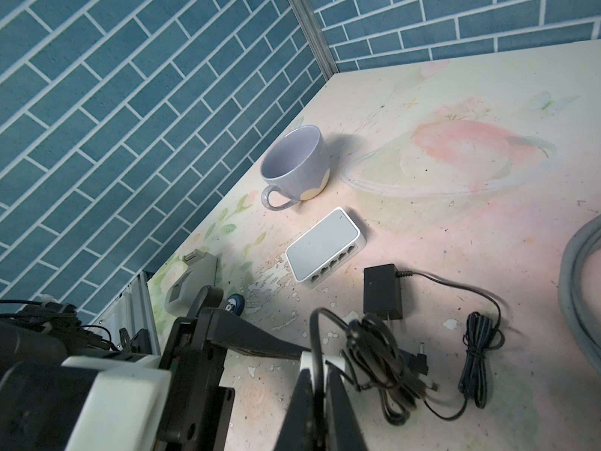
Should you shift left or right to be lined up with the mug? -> left
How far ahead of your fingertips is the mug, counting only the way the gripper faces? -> 326 millimeters
